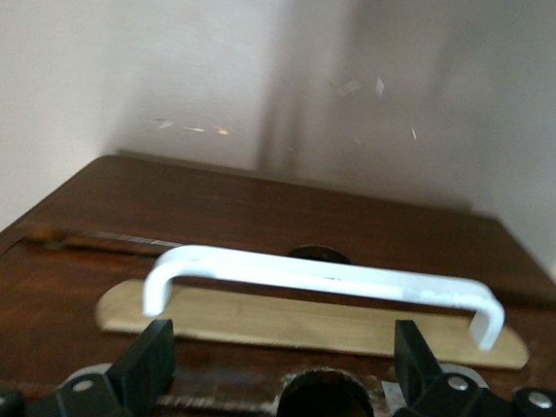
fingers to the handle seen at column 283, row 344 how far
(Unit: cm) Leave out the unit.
0.6
